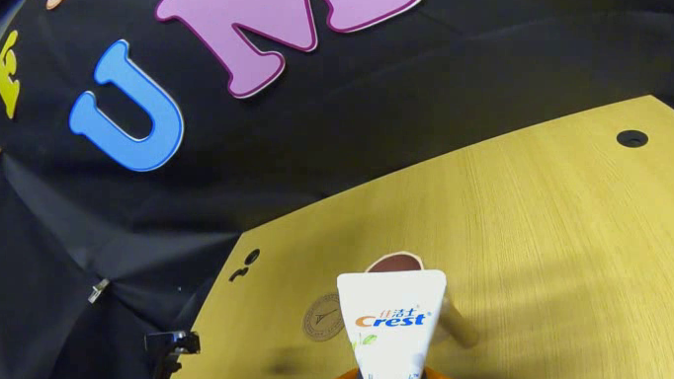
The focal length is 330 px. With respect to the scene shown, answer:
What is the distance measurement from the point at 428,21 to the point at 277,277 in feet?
1.957

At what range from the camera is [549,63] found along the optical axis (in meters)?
0.410

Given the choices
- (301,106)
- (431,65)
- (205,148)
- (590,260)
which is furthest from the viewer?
(205,148)

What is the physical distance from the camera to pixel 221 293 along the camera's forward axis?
735mm

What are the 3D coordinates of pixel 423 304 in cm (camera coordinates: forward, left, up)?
(12.3, -3.6, -5.5)

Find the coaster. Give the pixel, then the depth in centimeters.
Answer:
(324, 317), 44.6 centimeters

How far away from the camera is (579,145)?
1.294 ft

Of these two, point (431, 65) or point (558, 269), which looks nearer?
point (558, 269)

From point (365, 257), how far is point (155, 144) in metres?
0.518

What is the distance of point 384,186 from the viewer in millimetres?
644

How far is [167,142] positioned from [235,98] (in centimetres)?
20.6

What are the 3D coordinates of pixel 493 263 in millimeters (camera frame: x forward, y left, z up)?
(338, -186, -97)

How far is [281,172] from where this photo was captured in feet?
2.214

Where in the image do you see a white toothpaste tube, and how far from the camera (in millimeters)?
[391,321], 122 millimeters

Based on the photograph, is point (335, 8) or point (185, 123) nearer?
point (335, 8)

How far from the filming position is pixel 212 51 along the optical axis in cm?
46.5

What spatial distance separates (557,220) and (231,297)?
0.682 metres

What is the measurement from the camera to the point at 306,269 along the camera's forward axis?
57.7cm

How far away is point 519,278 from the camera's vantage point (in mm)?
296

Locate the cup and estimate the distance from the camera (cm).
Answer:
(394, 263), 31.6 cm
